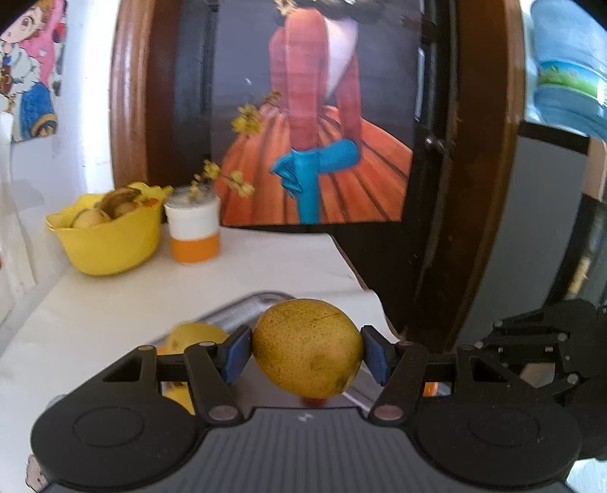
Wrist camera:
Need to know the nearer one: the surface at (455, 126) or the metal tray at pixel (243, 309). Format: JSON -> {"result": "metal tray at pixel (243, 309)"}
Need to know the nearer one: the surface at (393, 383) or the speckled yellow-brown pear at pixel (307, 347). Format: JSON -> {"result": "surface at (393, 383)"}
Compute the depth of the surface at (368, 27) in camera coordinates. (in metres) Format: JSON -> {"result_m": 0.571}
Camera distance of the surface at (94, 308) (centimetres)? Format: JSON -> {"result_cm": 28.7}
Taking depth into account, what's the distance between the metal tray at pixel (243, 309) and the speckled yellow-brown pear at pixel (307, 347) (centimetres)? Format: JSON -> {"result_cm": 18.5}
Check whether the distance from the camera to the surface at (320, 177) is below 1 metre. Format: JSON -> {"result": true}
